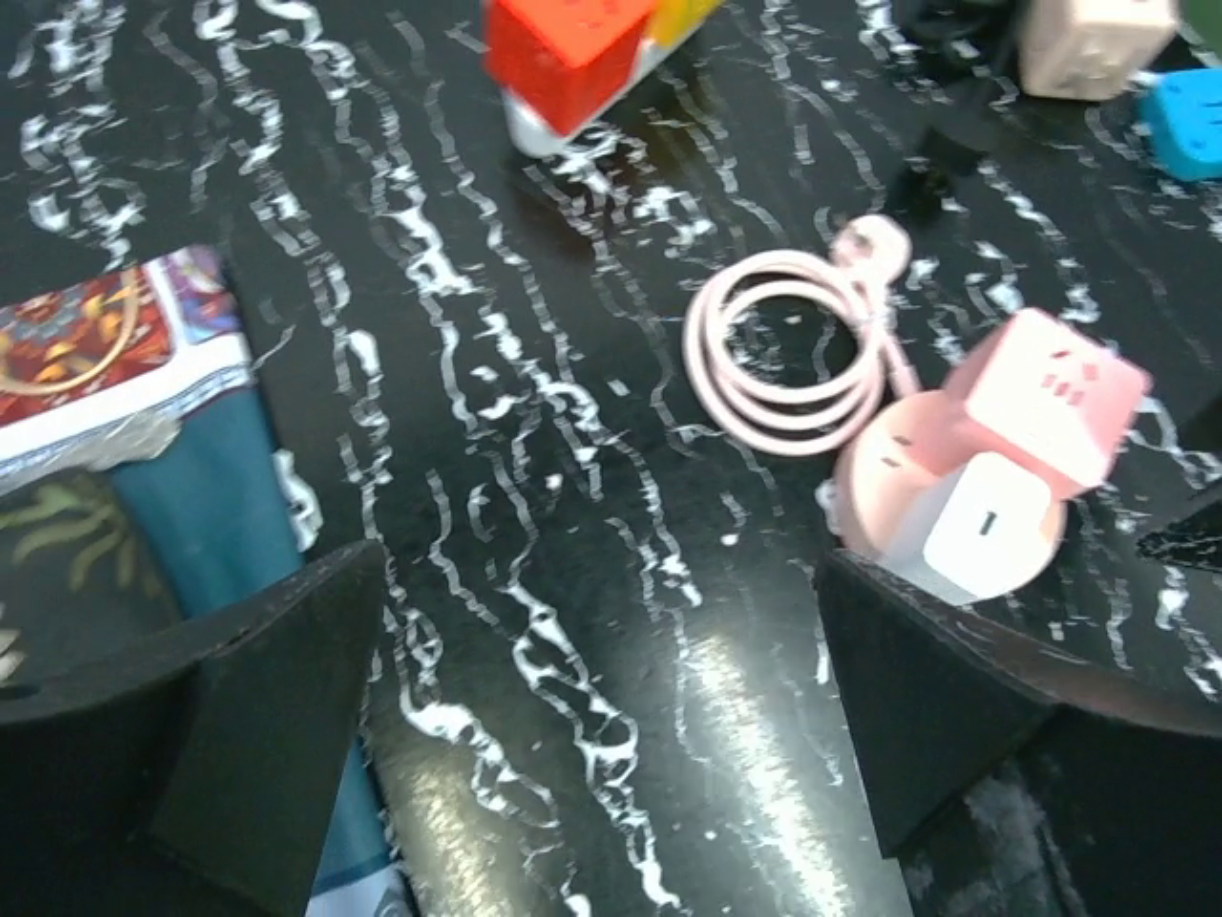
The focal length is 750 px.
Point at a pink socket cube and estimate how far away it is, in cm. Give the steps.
Position in the image: (1041, 396)
Edges: (966, 359), (1120, 443)
Apparent size = √((1120 - 966)² + (443 - 359)²) = 175 px
Physical size ≈ 6.8 cm
Distance = focal length × physical size / apparent size = 750 × 6.8 / 175 = 29.1 cm
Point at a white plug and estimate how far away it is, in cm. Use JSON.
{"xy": [1083, 48], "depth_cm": 41.2}
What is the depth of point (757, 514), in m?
0.37
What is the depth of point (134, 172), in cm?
41.1
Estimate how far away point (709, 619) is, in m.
0.35
